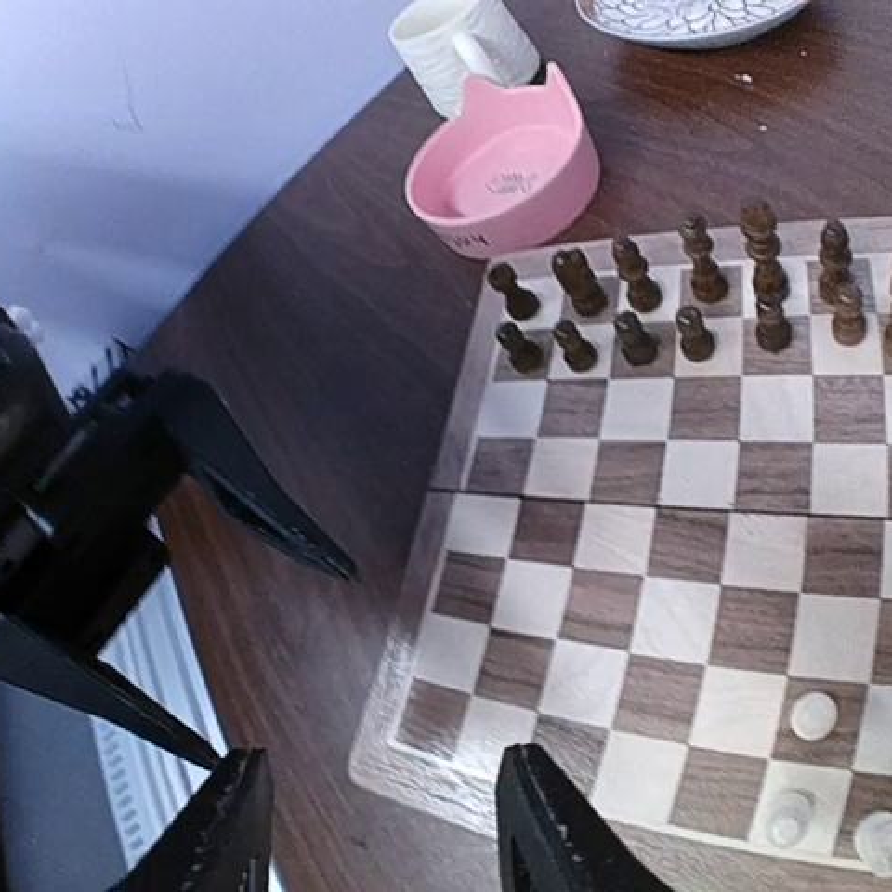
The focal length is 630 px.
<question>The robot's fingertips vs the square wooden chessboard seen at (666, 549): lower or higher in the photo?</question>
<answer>In the photo, the robot's fingertips appear lower than the square wooden chessboard seen at (666, 549).</answer>
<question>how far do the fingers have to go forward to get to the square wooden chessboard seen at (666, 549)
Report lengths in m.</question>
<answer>It's 0.124 meters.</answer>
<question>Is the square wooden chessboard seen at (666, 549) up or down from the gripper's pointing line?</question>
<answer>For pointing at the square wooden chessboard seen at (666, 549), the required vertical shift in the gripper's own frame is down.</answer>
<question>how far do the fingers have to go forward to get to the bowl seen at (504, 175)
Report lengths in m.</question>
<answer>It's 0.371 meters.</answer>
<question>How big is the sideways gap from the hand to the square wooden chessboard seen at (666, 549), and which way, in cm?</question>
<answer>For the square wooden chessboard seen at (666, 549): 10.9 centimeters to the right.</answer>
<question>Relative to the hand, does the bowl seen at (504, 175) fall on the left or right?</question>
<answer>That's right.</answer>
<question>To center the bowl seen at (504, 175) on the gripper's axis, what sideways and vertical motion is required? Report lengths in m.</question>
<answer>To center the bowl seen at (504, 175) on the tool axis, the gripper moves 0.085 meters to the right and 0.093 meters up.</answer>
